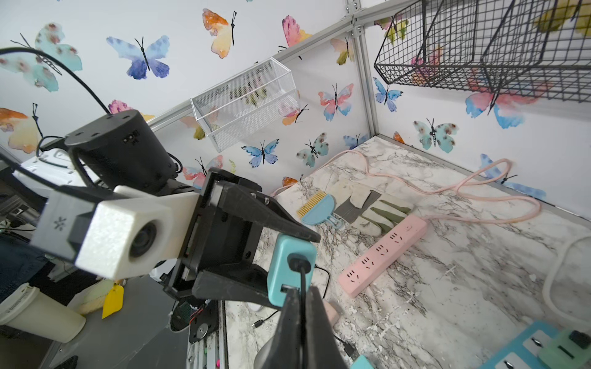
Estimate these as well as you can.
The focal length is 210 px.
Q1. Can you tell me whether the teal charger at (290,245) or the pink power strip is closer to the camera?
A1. the teal charger

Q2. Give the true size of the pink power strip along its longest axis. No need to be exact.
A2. 230 millimetres

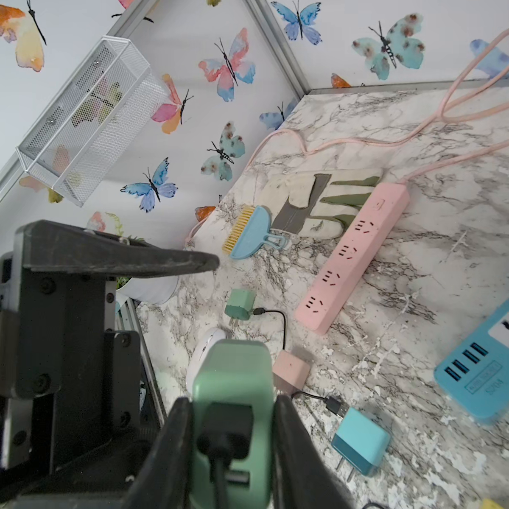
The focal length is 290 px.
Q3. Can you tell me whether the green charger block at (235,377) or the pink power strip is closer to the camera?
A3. the green charger block

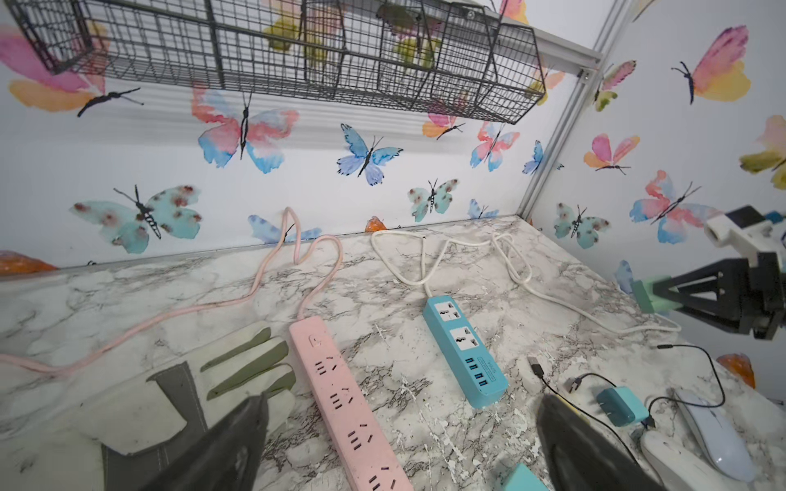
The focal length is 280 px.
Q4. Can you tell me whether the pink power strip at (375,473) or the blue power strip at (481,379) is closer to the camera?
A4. the pink power strip

